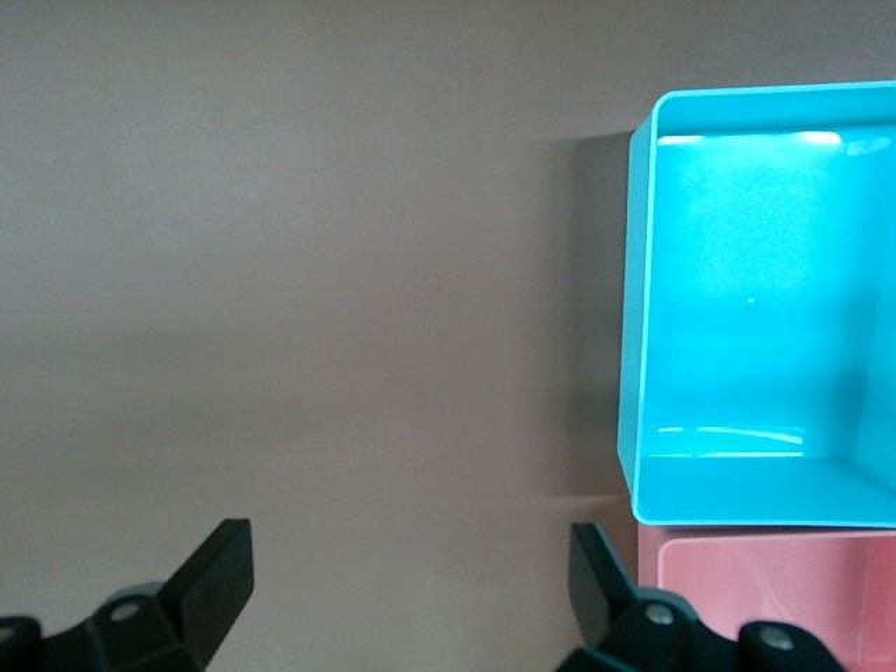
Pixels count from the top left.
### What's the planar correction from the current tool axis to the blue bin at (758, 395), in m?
0.296 metres right, then 0.031 metres down.

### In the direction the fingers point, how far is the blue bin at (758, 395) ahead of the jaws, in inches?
Approximately 12.9 inches.

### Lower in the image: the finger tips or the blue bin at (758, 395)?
The finger tips.

